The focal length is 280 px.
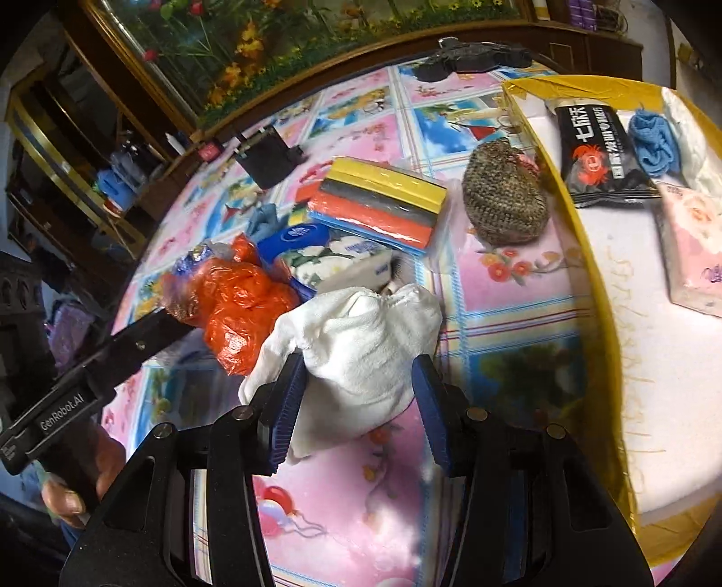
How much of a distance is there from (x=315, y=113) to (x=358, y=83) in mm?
122

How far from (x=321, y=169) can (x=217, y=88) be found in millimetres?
1326

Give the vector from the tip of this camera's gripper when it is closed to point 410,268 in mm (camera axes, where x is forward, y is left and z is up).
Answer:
(30, -30, 52)

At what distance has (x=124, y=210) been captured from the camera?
1328 millimetres

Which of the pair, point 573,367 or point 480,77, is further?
point 480,77

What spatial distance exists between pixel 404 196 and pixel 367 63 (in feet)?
3.761

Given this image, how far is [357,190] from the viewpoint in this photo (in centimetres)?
16.4

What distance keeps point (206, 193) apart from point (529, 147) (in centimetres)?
47.2

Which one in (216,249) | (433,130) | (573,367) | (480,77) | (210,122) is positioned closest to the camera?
(573,367)

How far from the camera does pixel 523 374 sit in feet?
0.345

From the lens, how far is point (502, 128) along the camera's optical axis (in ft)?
0.644

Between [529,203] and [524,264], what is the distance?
0.035 m

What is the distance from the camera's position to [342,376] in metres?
0.105

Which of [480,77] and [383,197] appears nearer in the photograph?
[383,197]

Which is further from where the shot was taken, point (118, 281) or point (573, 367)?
point (118, 281)

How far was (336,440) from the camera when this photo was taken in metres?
0.116

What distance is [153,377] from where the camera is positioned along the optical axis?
21.8 centimetres

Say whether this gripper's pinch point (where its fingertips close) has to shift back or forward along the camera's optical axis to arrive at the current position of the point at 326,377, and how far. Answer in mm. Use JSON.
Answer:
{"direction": "back", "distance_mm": 22}

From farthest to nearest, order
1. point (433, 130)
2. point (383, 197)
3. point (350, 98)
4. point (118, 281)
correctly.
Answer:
point (118, 281) → point (350, 98) → point (433, 130) → point (383, 197)

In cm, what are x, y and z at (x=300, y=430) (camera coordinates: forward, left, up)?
(11.0, 2.5, -5.9)

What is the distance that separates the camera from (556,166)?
0.145 meters

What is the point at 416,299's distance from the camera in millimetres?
126

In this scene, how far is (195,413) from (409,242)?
0.193 metres

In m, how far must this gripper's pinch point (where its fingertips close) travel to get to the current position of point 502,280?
0.087

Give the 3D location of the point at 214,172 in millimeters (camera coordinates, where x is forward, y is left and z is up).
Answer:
(474, 292, 250)

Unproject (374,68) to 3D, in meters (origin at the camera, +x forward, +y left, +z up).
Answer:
(0.444, -0.037, 0.477)

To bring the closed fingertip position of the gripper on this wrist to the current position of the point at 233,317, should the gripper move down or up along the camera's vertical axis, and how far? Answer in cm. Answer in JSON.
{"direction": "up", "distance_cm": 2.7}
